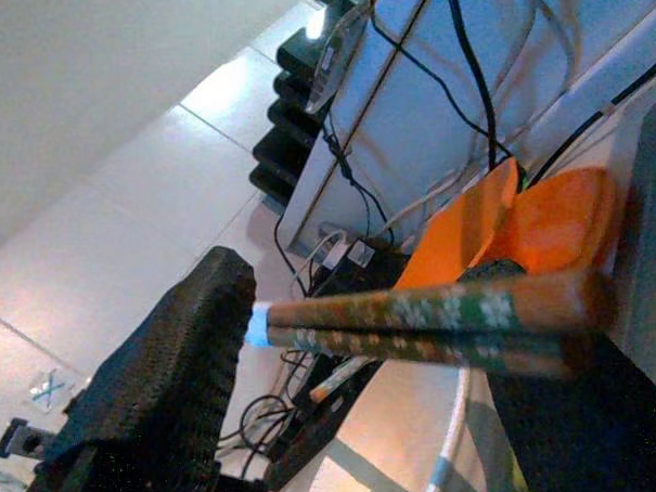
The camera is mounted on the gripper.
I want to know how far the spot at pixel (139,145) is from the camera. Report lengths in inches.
Close to 36 in.
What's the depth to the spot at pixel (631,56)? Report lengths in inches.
The spot at pixel (631,56) sits about 14 in away.
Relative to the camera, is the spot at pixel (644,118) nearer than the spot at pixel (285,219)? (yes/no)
yes
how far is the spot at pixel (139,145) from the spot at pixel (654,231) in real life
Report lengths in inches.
36 in
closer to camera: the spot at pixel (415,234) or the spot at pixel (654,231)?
Should be the spot at pixel (654,231).
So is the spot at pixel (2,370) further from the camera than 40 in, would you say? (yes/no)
no
